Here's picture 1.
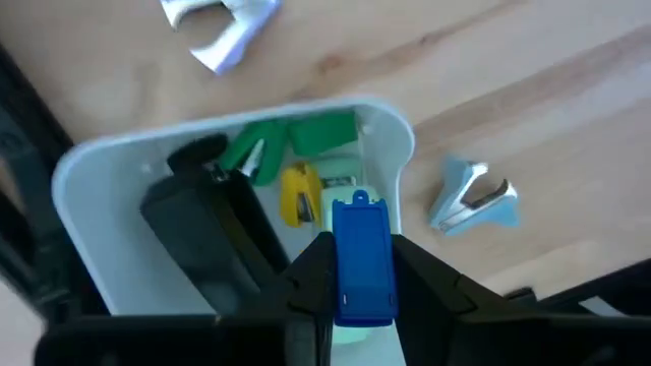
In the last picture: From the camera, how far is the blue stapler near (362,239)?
It's roughly 95 mm from the lens.

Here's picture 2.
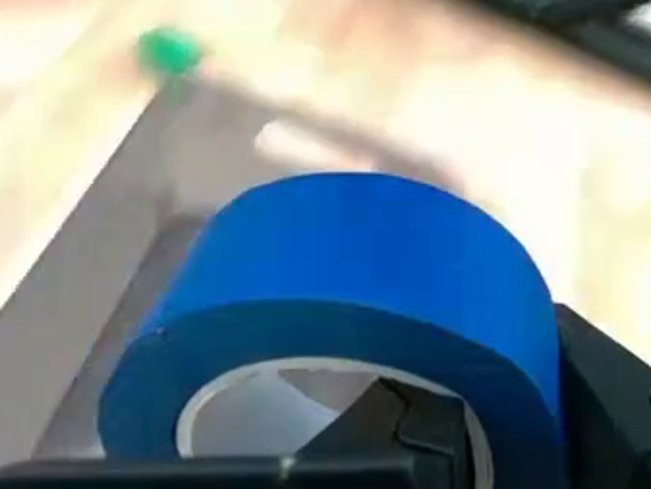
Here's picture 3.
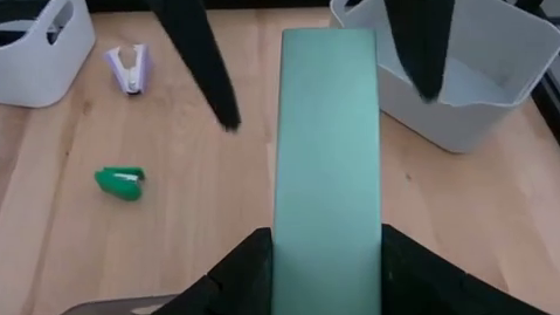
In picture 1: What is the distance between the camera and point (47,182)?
It's about 179 mm away.

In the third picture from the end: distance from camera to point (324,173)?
Looks like 191 mm.

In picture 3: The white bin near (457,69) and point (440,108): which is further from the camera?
Farther: the white bin near (457,69)

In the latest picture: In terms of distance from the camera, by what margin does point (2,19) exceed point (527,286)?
It's 89 mm farther away.

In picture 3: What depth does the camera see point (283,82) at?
105 mm.

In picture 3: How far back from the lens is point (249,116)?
The depth is 392 mm.

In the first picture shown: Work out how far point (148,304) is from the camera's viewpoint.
The camera is 156 mm from point (148,304).

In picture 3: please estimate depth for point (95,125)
Depth: 377 mm.

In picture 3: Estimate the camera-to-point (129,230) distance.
Approximately 317 mm.

